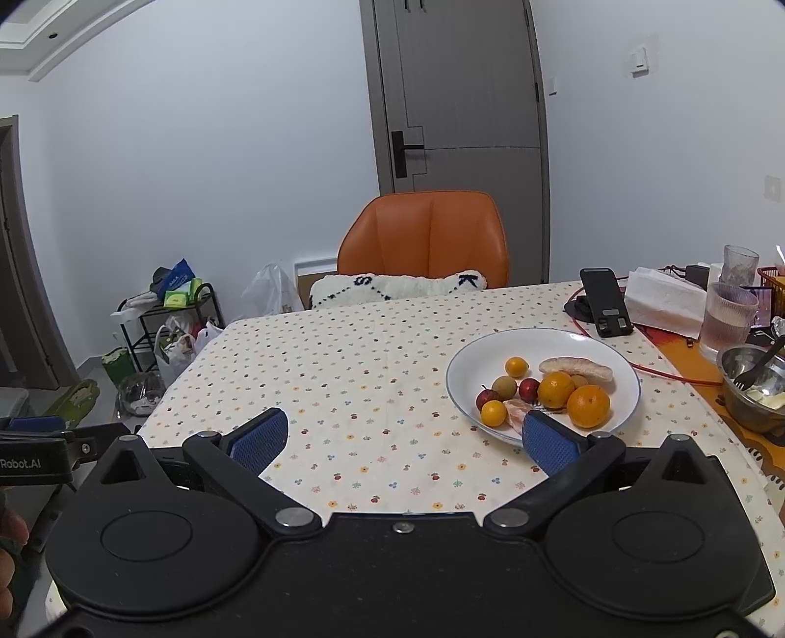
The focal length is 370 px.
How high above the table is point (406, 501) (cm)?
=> 0.0 centimetres
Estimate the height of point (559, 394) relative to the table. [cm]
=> 2.9 centimetres
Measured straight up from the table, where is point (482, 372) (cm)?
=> 1.5 centimetres
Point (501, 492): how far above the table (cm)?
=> 0.0 centimetres
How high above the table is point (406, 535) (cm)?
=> 19.6 centimetres
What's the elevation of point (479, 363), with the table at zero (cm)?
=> 2.3 centimetres
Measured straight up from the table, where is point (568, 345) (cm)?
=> 2.9 centimetres
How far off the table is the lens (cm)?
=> 25.0 centimetres
